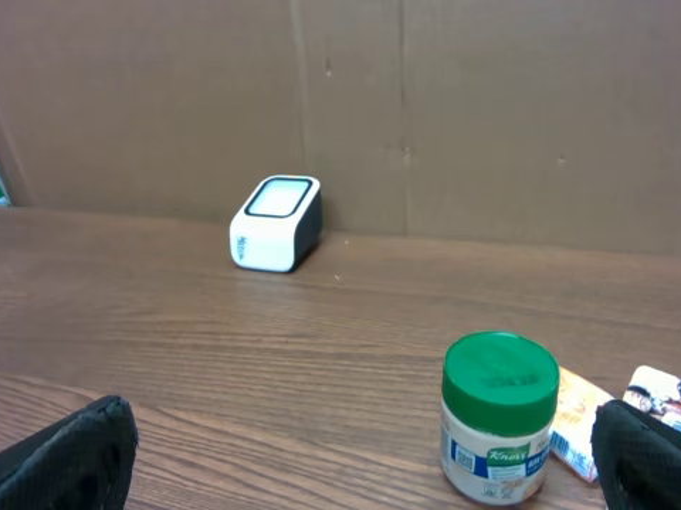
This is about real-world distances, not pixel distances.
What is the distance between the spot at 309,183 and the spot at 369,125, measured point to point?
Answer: 11.1 cm.
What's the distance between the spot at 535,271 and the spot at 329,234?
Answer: 29.4 cm.
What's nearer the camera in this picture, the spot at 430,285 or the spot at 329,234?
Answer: The spot at 430,285.
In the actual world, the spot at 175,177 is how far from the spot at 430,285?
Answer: 48.7 cm.
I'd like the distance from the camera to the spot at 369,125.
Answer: 61.2 cm.
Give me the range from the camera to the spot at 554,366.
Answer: 25.6 cm.
